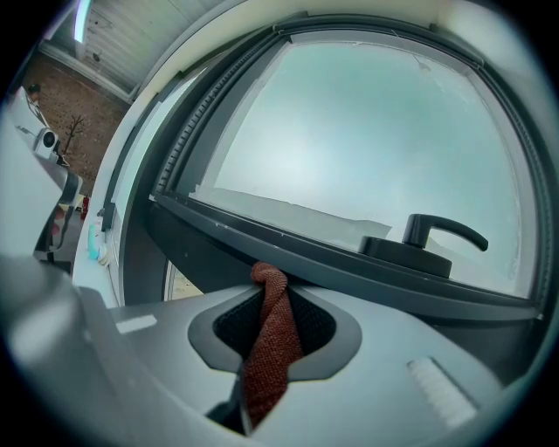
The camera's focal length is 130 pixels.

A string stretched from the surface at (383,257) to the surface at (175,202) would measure 10.4 in.
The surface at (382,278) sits 3.4 in from the camera.
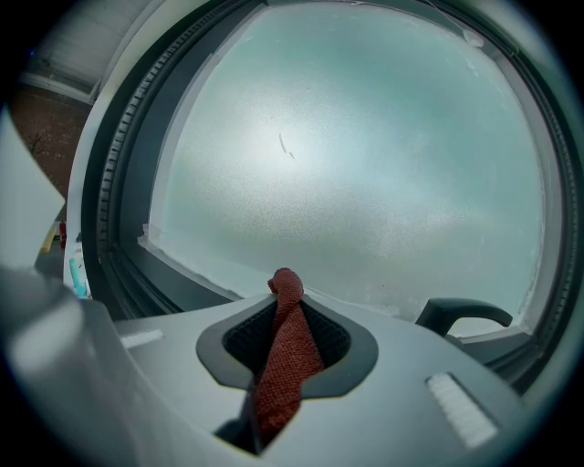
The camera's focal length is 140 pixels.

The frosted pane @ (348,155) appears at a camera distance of 4.1 in.
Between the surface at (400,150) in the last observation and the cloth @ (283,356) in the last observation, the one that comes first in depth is the cloth @ (283,356) in the last observation.
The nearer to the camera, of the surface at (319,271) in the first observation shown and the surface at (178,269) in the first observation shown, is the surface at (319,271) in the first observation shown.
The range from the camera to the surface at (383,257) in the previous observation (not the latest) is 4.1 in.
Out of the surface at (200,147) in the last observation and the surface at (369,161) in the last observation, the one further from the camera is the surface at (200,147) in the last observation.
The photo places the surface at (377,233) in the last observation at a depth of 4.0 in.
